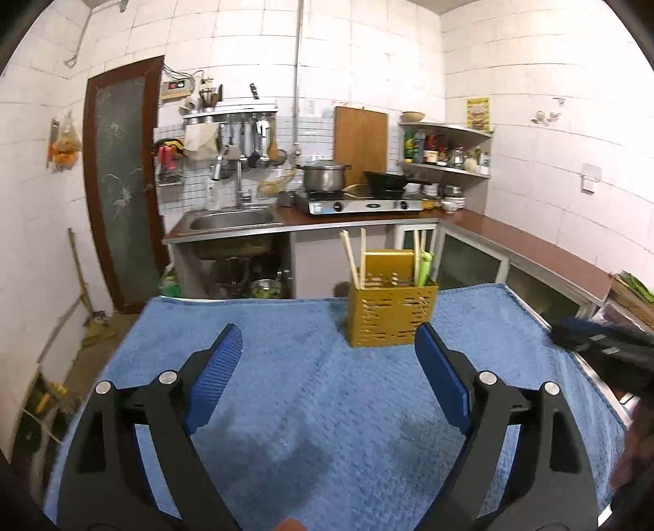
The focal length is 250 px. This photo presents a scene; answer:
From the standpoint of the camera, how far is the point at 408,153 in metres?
1.768

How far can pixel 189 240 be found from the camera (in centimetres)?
100.6

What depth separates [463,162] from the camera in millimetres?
1538

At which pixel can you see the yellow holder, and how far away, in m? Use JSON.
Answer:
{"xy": [390, 315], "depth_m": 0.430}

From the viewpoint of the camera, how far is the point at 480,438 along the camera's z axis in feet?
0.145

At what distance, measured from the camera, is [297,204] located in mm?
1499

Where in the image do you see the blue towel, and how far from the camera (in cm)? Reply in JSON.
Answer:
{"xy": [286, 388], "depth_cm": 35.9}

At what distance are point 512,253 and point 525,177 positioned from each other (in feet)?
2.505

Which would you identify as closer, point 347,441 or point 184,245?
point 347,441

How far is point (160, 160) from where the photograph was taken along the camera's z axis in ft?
4.027

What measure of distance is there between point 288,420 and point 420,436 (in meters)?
0.188

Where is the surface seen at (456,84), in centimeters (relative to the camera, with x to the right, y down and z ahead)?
(112.3, -153.1, 157.0)

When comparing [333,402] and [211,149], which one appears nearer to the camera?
[333,402]

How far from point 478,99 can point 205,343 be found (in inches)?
89.54

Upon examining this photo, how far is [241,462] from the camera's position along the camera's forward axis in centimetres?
23.0

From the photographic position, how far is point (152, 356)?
14.67 inches

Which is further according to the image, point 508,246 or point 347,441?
point 508,246

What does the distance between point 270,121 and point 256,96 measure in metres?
0.205

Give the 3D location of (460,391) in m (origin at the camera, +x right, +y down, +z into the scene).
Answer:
(0.043, 0.042, 0.064)
